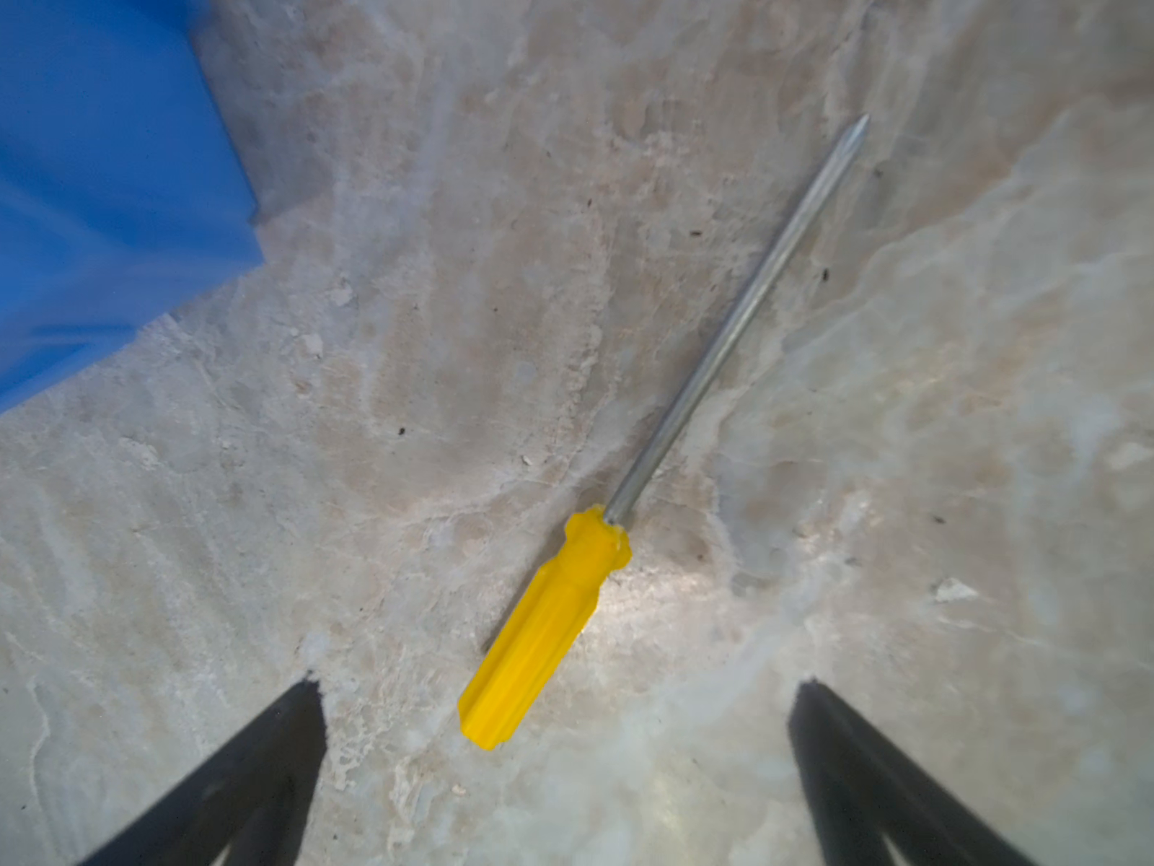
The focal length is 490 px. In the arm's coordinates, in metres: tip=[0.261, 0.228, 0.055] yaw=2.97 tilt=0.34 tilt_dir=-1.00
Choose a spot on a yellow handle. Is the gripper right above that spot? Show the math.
Yellow handle: pixel (555, 608)
Where the gripper would land: (588, 614)
Error right in the image ~ -0.008 m
Error up in the image ~ 0.001 m
Image right, in the arm's axes = (cos(yaw), sin(yaw)) = (cos(2.97), sin(2.97)) = (-0.985, 0.171)
Image up, in the arm's axes = (-sin(yaw), cos(yaw)) = (-0.171, -0.985)
Move = error right * image right + error up * image up = -0.008 * (-0.985, 0.171) + 0.001 * (-0.171, -0.985) = (0.008, -0.002) m
New position = tip + move = (0.261, 0.228) + (0.008, -0.002) = (0.269, 0.226) m
Distance to move = sqrt(0.008**2 + (-0.002)**2) = 0.008 m
Lined up (within 0.02 m)? 0.008 < 0.02, so yes
